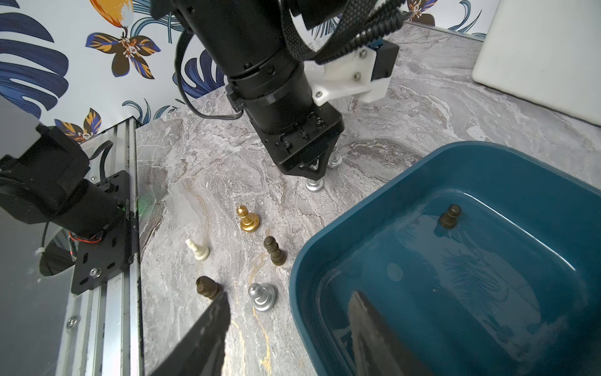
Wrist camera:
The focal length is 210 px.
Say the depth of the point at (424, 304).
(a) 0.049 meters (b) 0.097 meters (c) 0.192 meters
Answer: c
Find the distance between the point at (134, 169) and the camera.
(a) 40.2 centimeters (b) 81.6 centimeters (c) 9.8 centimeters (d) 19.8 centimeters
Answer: a
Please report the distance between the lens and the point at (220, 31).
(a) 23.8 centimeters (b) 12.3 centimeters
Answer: b
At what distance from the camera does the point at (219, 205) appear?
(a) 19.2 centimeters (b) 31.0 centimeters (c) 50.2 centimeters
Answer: b
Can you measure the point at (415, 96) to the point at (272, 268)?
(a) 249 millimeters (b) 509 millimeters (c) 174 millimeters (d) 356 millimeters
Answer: d
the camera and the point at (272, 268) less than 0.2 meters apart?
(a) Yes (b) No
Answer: b
